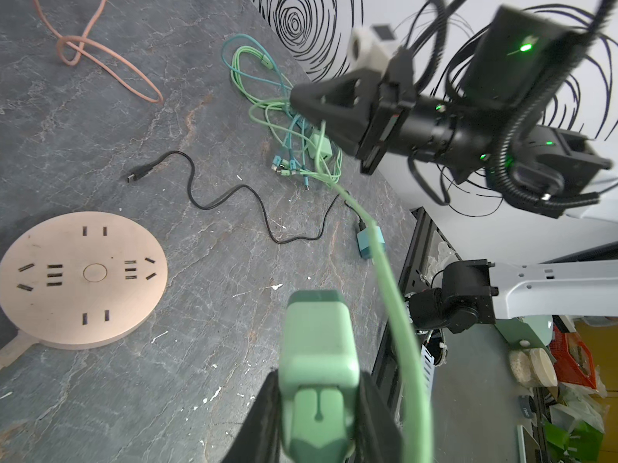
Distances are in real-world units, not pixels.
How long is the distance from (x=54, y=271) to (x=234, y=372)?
170 mm

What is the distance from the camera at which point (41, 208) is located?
23.1 centimetres

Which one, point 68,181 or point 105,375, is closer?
point 105,375

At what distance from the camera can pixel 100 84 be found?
0.989 ft

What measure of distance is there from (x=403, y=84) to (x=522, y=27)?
8.7cm

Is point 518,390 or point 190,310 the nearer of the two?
point 190,310

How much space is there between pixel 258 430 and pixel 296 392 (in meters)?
0.01

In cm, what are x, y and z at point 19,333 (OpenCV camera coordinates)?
(-20.0, 6.6, 18.6)

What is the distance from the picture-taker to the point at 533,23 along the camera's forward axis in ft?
0.59

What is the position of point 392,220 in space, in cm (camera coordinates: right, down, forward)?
(18.5, -2.2, 56.6)

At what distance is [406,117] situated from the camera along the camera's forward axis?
0.21 metres

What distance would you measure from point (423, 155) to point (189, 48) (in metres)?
0.38

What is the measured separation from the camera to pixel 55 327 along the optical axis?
0.19 metres

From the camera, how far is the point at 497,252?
0.65 m

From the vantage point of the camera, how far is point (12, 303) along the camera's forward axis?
7.06 inches

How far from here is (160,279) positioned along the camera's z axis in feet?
0.77

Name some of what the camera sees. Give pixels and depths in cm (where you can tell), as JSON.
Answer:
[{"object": "green cable", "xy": [389, 288]}, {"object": "round socket disc", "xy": [82, 276], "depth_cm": 20.5}, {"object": "desk", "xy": [212, 361], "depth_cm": 26.0}, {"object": "green plug", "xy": [318, 340], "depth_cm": 7.8}, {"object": "black cable", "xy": [223, 202]}]

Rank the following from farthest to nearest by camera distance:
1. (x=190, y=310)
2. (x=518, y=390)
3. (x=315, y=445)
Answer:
(x=518, y=390) → (x=190, y=310) → (x=315, y=445)
